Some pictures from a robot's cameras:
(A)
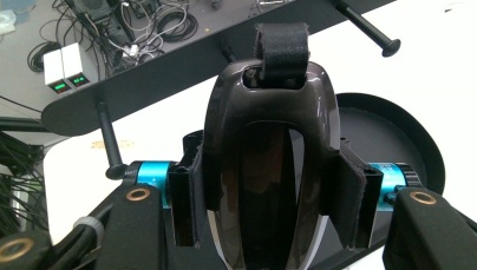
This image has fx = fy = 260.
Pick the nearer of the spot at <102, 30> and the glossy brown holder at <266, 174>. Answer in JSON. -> {"answer": "glossy brown holder at <266, 174>"}
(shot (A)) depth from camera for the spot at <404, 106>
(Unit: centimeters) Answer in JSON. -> {"answer_cm": 30.8}
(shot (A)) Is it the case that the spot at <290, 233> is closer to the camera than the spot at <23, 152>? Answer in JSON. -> {"answer": true}
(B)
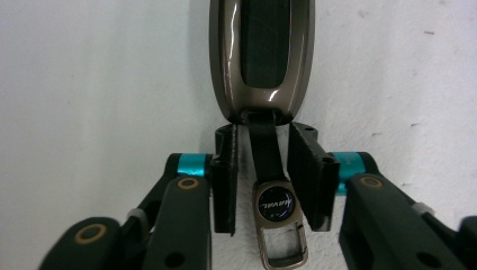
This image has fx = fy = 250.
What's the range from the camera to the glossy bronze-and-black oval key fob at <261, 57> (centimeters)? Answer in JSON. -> {"answer_cm": 9.2}
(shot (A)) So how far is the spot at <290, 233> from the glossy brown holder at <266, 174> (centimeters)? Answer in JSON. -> {"answer_cm": 2.2}
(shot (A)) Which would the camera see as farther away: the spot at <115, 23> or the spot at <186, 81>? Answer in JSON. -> {"answer": "spot at <115, 23>"}
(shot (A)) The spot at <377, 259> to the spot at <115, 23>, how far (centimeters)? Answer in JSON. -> {"answer_cm": 144.9}
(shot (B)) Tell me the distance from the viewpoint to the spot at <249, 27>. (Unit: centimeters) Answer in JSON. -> {"answer_cm": 9.1}
